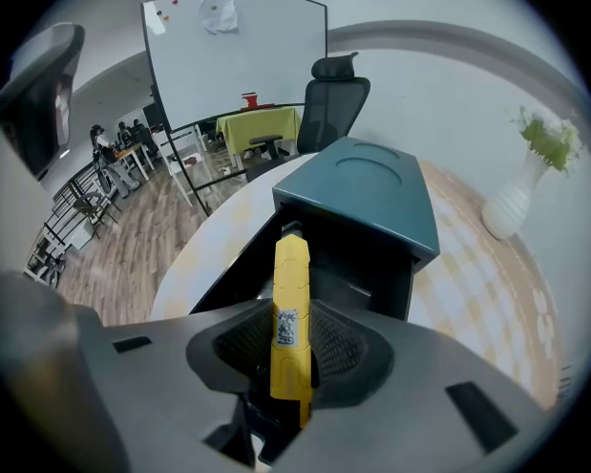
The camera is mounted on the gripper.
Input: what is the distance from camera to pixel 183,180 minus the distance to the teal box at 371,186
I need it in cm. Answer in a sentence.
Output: Behind the teal box at 371,186, at a greater camera distance, sits pixel 183,180, by 181.5 centimeters.
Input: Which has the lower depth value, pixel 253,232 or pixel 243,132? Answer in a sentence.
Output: The nearer to the camera, of pixel 253,232 and pixel 243,132, is pixel 253,232.
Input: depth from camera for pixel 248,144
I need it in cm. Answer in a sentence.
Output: The range from the camera to pixel 248,144 is 139.2 centimeters.
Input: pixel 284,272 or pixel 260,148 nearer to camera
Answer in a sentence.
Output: Depth-wise, of pixel 284,272 and pixel 260,148, the nearer is pixel 284,272.
